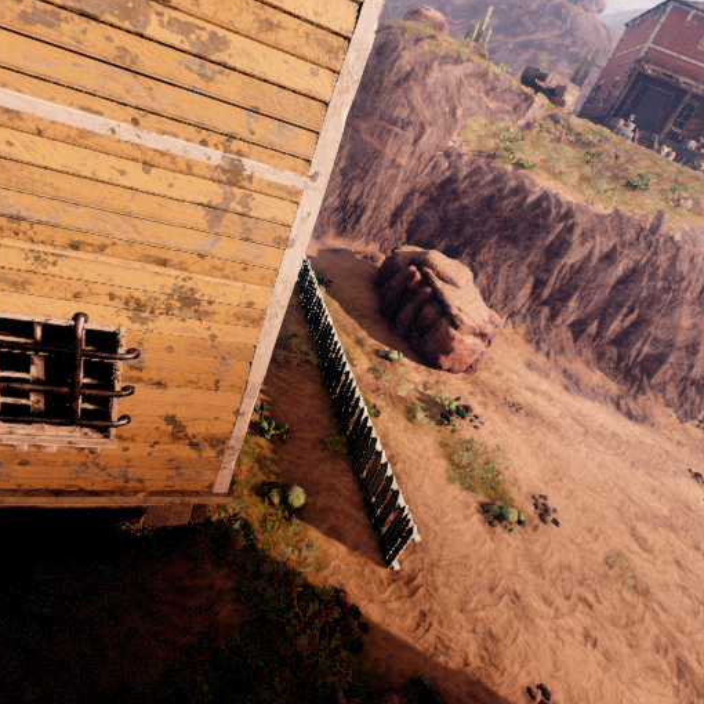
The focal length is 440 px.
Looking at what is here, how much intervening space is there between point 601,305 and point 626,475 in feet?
22.2

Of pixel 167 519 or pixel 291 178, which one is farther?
pixel 167 519

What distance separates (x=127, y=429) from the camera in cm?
466

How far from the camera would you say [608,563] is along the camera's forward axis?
844 centimetres

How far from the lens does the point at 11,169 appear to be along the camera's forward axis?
2.93 meters

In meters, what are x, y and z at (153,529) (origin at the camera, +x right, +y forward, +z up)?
(-2.59, 5.83, -2.30)

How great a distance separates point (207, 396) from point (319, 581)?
3.34 metres

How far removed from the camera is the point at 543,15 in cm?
4988

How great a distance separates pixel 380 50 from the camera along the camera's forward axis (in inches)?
765

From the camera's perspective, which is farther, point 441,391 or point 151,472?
point 441,391

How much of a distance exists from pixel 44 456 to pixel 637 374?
16.5 m

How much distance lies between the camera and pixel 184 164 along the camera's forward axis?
319 cm

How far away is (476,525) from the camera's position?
8062mm

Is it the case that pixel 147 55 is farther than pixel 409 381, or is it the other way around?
pixel 409 381

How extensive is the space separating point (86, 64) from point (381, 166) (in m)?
16.8

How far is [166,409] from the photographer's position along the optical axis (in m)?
4.60

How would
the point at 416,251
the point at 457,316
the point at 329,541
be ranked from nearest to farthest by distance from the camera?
the point at 329,541 < the point at 457,316 < the point at 416,251

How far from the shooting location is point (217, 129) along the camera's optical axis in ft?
10.1

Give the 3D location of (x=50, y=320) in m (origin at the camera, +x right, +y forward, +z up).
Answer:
(-2.55, 3.65, 0.27)

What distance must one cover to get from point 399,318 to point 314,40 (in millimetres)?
9941

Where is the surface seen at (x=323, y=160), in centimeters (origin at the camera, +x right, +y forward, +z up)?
(-23, 340, 151)

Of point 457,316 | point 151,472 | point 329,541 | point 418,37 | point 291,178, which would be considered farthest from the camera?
point 418,37

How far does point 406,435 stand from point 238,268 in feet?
20.9
